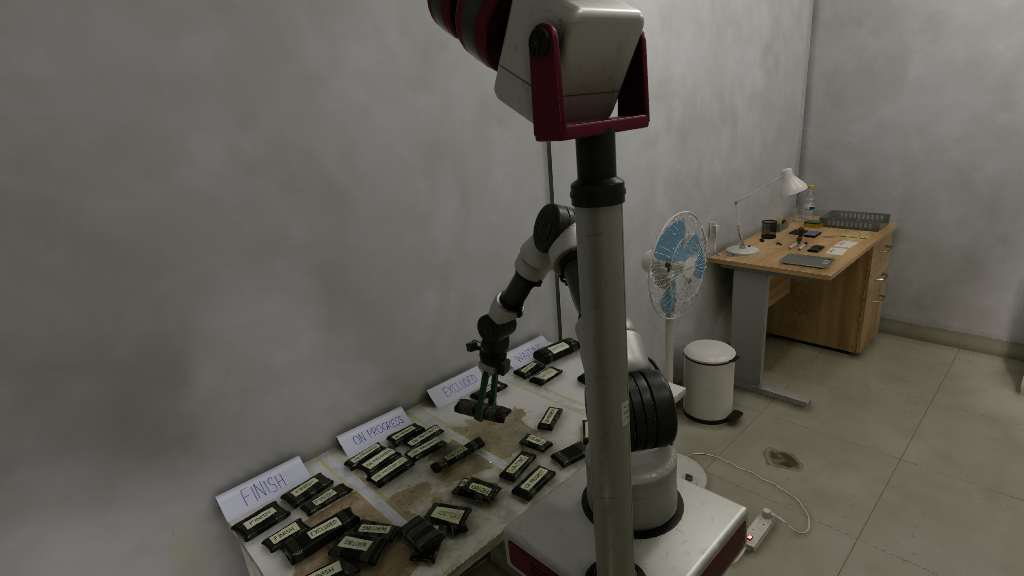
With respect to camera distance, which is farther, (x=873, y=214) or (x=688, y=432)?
(x=873, y=214)

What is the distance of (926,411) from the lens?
2.698m

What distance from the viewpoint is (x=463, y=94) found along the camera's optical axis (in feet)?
5.338

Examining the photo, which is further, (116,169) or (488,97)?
(488,97)

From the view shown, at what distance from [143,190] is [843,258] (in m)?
2.921

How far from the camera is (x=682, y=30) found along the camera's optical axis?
2382 millimetres

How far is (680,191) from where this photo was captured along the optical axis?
8.586ft

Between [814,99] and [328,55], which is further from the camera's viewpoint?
[814,99]

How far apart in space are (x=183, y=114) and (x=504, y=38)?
91.7 centimetres

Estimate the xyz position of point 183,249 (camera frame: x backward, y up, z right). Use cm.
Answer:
(-118.7, 8.5, -72.4)

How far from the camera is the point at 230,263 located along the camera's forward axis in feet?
4.130

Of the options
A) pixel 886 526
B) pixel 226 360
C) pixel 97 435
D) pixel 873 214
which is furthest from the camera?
pixel 873 214

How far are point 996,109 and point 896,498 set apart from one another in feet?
7.121

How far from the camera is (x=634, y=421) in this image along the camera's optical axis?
0.795m

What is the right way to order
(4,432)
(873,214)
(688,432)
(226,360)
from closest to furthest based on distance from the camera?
(4,432) → (226,360) → (688,432) → (873,214)

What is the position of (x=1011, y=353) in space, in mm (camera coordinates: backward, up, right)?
(-3088, -376, 2865)

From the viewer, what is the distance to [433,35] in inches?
59.86

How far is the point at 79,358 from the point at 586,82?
1156 mm

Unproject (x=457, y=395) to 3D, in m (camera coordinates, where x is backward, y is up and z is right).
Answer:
(-1.743, -0.348, -0.176)

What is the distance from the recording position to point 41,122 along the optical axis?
3.252ft

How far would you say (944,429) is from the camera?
255.3 centimetres

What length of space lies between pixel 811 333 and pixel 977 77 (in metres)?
1.620

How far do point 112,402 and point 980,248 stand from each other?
402.9cm
